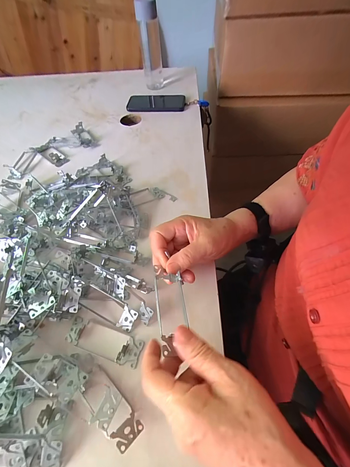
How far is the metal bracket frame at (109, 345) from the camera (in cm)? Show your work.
Endpoints: (70, 329), (139, 357)
Actual size ≈ 9.7 cm
Size in pixels = √((139 - 70)² + (357 - 329)²) = 74 px
Focal length ≈ 220 px
Depth = focal length × actual size / size in pixels = 220 × 9.7 / 74 = 28.8 cm
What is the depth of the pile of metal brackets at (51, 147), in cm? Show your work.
Endpoints: (7, 177), (92, 134)
Actual size ≈ 22.8 cm
Size in pixels = √((92 - 7)² + (177 - 134)²) = 95 px
Depth = focal length × actual size / size in pixels = 220 × 22.8 / 95 = 52.8 cm
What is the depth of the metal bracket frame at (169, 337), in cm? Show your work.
Endpoints: (160, 268), (172, 357)
Actual size ≈ 10.2 cm
Size in pixels = √((172 - 160)² + (357 - 268)²) = 90 px
Depth = focal length × actual size / size in pixels = 220 × 10.2 / 90 = 24.9 cm
